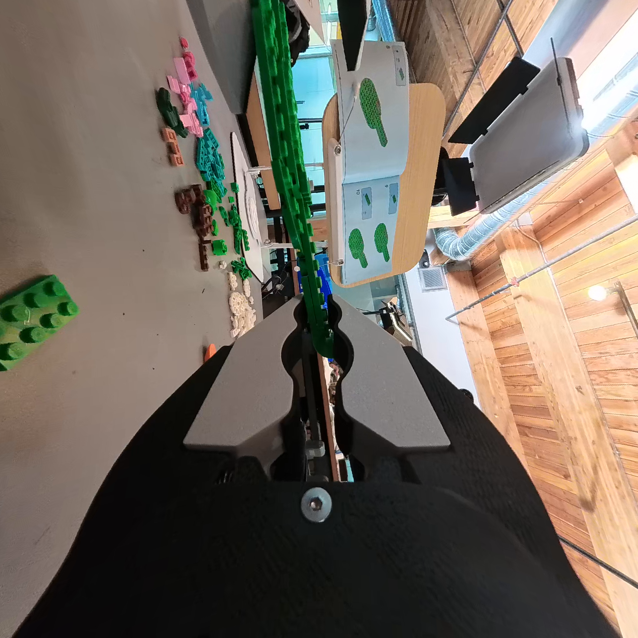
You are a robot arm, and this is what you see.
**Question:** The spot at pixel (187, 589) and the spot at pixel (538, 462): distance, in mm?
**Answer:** 4683 mm

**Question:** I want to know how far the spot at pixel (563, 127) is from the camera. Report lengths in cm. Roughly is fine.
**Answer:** 53 cm

